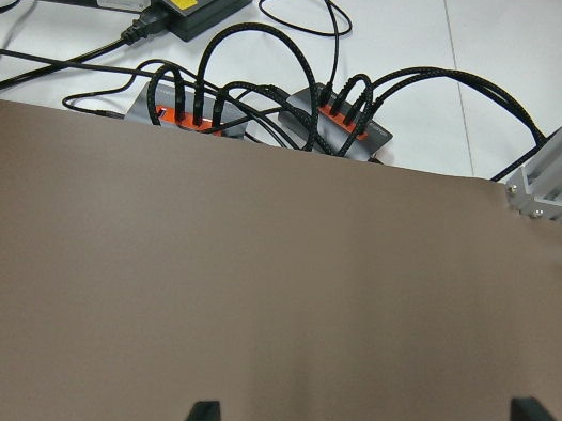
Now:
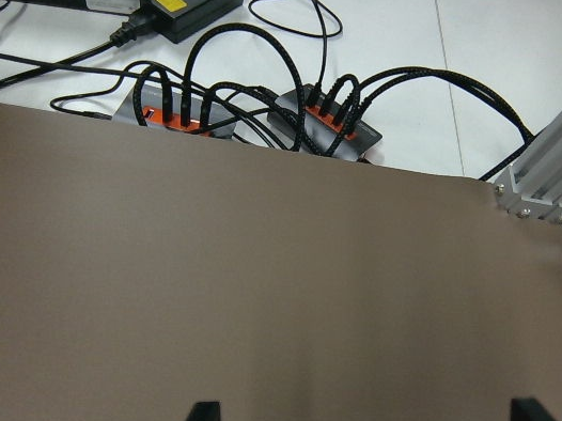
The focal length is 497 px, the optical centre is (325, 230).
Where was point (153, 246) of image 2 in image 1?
[166, 245]
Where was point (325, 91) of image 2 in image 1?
[336, 90]
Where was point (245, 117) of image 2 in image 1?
[257, 116]
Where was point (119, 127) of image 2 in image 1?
[131, 126]
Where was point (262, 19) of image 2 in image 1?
[273, 18]
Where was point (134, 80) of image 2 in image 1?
[146, 79]
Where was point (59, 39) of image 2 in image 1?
[70, 36]
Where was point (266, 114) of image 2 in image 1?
[278, 114]
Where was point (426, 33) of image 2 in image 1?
[436, 32]
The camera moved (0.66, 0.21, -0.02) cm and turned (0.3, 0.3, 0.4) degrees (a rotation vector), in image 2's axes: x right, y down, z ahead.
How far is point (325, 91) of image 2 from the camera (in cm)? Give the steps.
Match in image 1: (336, 90)
Lens distortion: small
Corrected for the turn = (336, 90) rotated by (-0.3, -0.3, -0.4) degrees = (332, 93)
Shift in x = 332 - 325 = 7 px, too small to triangulate
Depth by eye ~ 50.8 cm
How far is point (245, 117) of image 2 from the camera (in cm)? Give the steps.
Match in image 1: (257, 116)
Lens distortion: small
Corrected for the turn = (257, 116) rotated by (-0.3, -0.3, -0.4) degrees = (254, 119)
Shift in x = 254 - 245 = 9 px, too small to triangulate
Depth by eye ~ 42.2 cm
